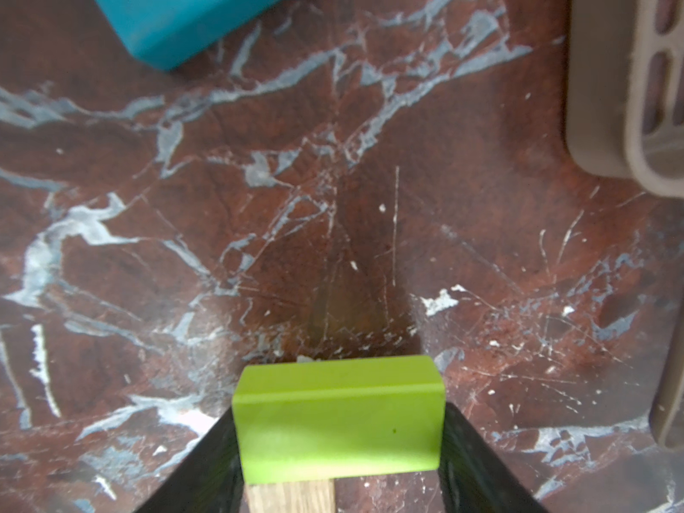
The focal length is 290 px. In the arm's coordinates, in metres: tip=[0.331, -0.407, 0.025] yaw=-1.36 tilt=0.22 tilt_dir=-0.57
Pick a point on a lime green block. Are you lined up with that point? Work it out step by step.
Lime green block: at (343, 417)
Where the gripper would land: (342, 418)
Error right in the image: about -0.002 m
Error up in the image: about 0.012 m
Image right, in the arm's axes = (cos(yaw), sin(yaw)) = (cos(-1.36), sin(-1.36)) = (0.209, -0.978)
Image up, in the arm's axes = (-sin(yaw), cos(yaw)) = (0.978, 0.209)
Move = error right * image right + error up * image up = -0.002 * (0.209, -0.978) + 0.012 * (0.978, 0.209) = (0.011, 0.004) m
Target = tip + move = (0.331, -0.407) + (0.011, 0.004) = (0.342, -0.403) m
Length of the move = sqrt(0.011^2 + 0.004^2) = 0.012 m
Lined up (within 0.02 m)? 0.012 < 0.02, so yes
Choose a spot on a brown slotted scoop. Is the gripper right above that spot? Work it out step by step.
Brown slotted scoop: at (662, 63)
Where the gripper would land: (342, 418)
Error right in the image: about 0.095 m
Error up in the image: about 0.101 m
Image right, in the arm's axes = (cos(yaw), sin(yaw)) = (cos(-1.36), sin(-1.36)) = (0.209, -0.978)
Image up, in the arm's axes = (-sin(yaw), cos(yaw)) = (0.978, 0.209)
Move = error right * image right + error up * image up = 0.095 * (0.209, -0.978) + 0.101 * (0.978, 0.209) = (0.119, -0.072) m
Target = tip + move = (0.331, -0.407) + (0.119, -0.072) = (0.450, -0.479) m
Length of the move = sqrt(0.119^2 + (-0.072)^2) = 0.139 m
Lined up (within 0.02 m)? 0.139 >= 0.02, so no
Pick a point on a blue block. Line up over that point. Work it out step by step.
Blue block: at (166, 30)
Where the gripper would land: (342, 418)
Error right in the image: about -0.035 m
Error up in the image: about 0.099 m
Image right, in the arm's axes = (cos(yaw), sin(yaw)) = (cos(-1.36), sin(-1.36)) = (0.209, -0.978)
Image up, in the arm's axes = (-sin(yaw), cos(yaw)) = (0.978, 0.209)
Move = error right * image right + error up * image up = -0.035 * (0.209, -0.978) + 0.099 * (0.978, 0.209) = (0.090, 0.055) m
Target = tip + move = (0.331, -0.407) + (0.090, 0.055) = (0.421, -0.352) m
Length of the move = sqrt(0.090^2 + 0.055^2) = 0.105 m
Lined up already (within 0.02 m)? 0.105 >= 0.02, so no
